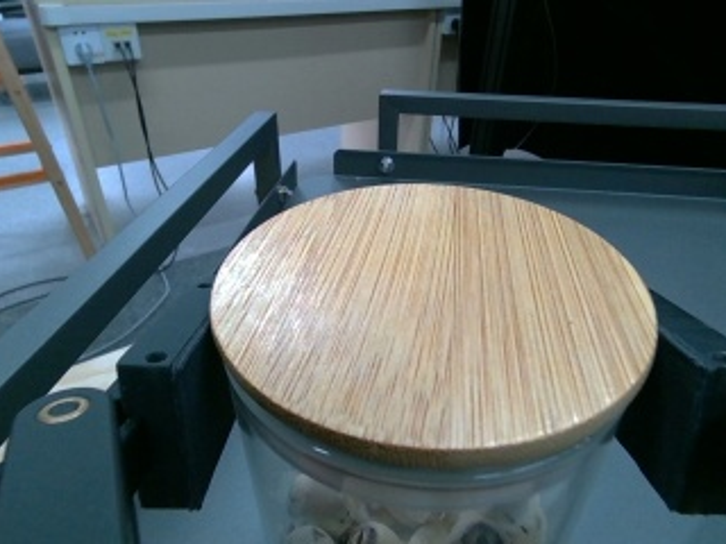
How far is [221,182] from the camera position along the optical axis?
0.198 metres

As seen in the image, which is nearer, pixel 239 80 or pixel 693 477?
pixel 693 477

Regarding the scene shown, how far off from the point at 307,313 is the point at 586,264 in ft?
0.137

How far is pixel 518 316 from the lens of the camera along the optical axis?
0.061 meters

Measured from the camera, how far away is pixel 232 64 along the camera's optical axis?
134.3 centimetres

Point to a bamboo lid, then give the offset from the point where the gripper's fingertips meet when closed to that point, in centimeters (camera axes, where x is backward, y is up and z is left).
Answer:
(432, 316), offset (5.2, 0.2, 0.2)

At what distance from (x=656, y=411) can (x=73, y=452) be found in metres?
0.079

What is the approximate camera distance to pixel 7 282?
143.6 centimetres

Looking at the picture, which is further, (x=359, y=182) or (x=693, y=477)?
(x=359, y=182)

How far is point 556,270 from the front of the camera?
0.230 feet

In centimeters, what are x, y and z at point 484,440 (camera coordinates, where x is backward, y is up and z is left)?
(-4.7, -1.6, -1.2)

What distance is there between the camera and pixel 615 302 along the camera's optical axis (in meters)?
0.065

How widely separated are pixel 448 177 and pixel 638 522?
8.66 inches

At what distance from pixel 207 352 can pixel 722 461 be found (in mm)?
75

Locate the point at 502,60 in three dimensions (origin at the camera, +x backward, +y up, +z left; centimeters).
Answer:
(-132.3, 57.3, -37.7)

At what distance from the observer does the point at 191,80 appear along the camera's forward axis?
131.2 cm

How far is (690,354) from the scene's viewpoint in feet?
0.217

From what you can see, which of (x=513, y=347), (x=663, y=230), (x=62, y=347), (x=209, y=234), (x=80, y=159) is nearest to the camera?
(x=513, y=347)
